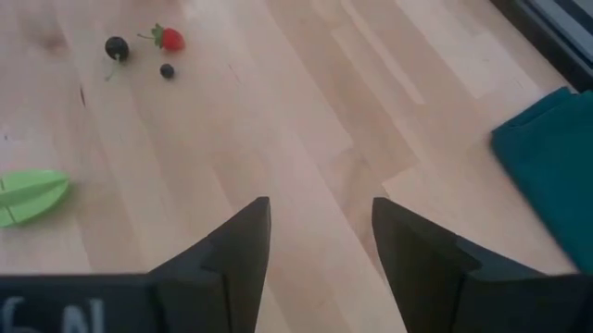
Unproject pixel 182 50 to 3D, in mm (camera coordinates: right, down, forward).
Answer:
(-134, -136, 353)

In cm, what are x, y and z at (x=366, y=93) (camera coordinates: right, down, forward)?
(7.5, -7.9, 32.9)

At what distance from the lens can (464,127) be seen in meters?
0.31

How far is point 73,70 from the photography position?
0.35 meters

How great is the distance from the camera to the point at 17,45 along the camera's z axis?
0.36m

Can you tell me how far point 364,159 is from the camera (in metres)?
0.31

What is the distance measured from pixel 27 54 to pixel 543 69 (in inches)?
23.41

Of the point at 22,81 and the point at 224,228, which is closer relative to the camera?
the point at 224,228

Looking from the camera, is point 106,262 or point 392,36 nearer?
point 106,262

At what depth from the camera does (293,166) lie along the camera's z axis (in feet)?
1.00

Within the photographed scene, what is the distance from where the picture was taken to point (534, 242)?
27.7 cm

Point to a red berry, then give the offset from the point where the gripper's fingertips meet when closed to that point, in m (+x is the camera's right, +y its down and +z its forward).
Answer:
(170, 37), offset (-0.155, -0.166, 0.235)

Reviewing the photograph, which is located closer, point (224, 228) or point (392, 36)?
point (224, 228)

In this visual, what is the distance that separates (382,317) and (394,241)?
0.21 metres

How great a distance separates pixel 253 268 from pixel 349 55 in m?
0.31

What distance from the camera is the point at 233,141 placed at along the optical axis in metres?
0.32

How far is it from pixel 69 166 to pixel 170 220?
4.99 inches

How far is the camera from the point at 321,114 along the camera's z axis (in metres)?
0.32
